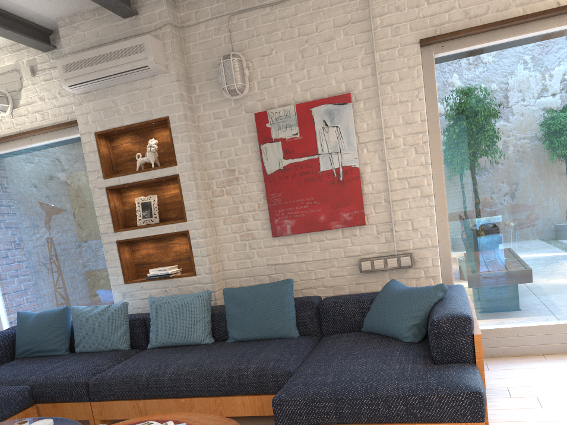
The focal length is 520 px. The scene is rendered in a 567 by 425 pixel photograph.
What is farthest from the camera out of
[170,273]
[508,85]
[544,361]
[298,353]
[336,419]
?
[170,273]

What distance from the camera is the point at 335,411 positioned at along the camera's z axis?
7.68 ft

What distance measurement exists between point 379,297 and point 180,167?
1877 millimetres

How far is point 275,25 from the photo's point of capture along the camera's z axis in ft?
13.5

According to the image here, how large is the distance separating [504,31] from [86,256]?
3.81m

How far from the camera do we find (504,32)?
3.71m

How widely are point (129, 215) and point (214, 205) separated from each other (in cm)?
79

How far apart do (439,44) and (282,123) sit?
121cm

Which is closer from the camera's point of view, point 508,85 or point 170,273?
point 508,85

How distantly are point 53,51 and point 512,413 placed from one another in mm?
4469

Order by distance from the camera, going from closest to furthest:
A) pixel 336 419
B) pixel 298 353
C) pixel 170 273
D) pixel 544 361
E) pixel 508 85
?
1. pixel 336 419
2. pixel 298 353
3. pixel 544 361
4. pixel 508 85
5. pixel 170 273

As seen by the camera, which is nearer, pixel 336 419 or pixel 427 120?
pixel 336 419

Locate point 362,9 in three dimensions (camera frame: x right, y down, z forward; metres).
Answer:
(0.55, -1.40, 3.94)

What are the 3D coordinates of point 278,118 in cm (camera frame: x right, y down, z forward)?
(-4, -69, 411)

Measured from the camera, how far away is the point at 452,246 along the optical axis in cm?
389

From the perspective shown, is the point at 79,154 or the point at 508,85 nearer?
the point at 508,85

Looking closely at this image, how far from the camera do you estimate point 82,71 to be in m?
4.17

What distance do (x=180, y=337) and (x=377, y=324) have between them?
57.4 inches

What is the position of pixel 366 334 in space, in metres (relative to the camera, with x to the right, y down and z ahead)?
(0.55, 0.80, 3.33)

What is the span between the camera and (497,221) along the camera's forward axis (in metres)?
3.80

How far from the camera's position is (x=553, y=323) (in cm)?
366

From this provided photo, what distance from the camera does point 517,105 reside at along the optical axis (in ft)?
12.3

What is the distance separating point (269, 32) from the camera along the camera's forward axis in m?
4.14
